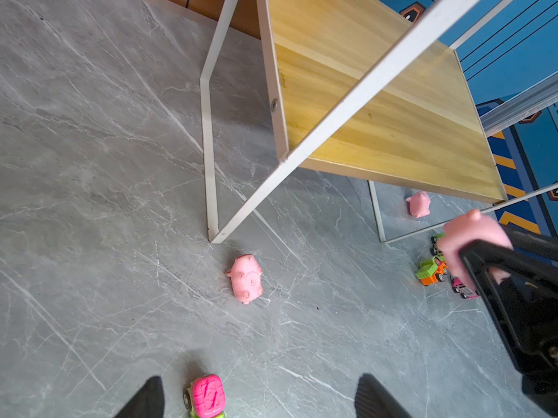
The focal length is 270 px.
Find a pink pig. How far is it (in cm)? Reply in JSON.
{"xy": [244, 273], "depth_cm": 27.2}
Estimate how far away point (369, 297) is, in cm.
38.6
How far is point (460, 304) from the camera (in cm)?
49.1
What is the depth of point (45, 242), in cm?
22.6
